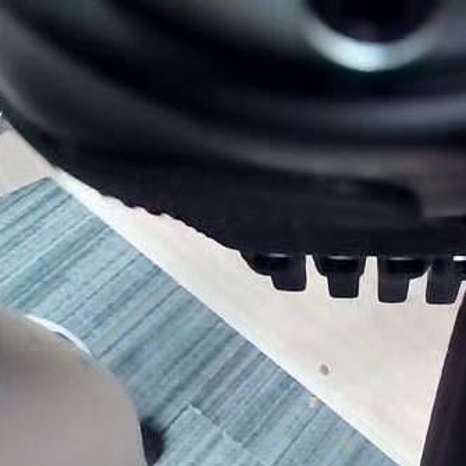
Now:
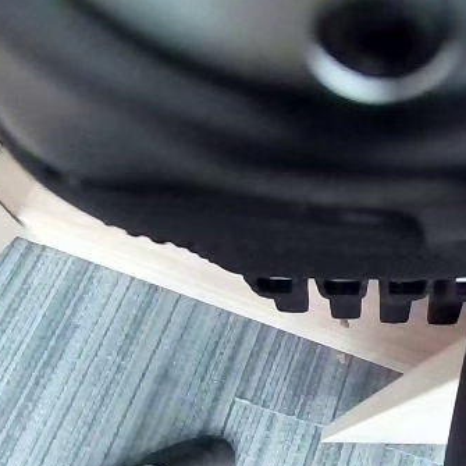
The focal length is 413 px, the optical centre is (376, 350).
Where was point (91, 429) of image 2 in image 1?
hidden
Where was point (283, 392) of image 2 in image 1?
[239, 415]
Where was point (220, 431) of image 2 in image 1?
[160, 432]
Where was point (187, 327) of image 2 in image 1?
[172, 318]
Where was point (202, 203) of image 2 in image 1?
on the gripper
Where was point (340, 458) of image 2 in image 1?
out of view
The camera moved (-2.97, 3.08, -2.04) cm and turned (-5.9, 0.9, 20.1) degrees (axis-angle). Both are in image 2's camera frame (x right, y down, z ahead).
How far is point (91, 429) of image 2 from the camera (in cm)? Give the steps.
Same point in image 1: hidden, so can't triangulate
Depth by eye: about 51.3 cm
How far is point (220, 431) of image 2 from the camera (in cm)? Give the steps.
Same point in image 1: (160, 432)
Lens distortion: small
With the camera's turn undone = (160, 432) rotated by (5.9, -0.9, -20.1) degrees = (191, 459)
Disparity in x = 191 - 220 = -29 px
Pixels from centre = 191 - 376 = -185 px
Depth = (focal length * move right - pixels from centre * move ahead) / disparity = (413 * (-2.97) - (-185) * (-2.04)) / (-29) = (-1226.61 - 377.4) / (-29) = -1604.01 / (-29) = 55.3 cm
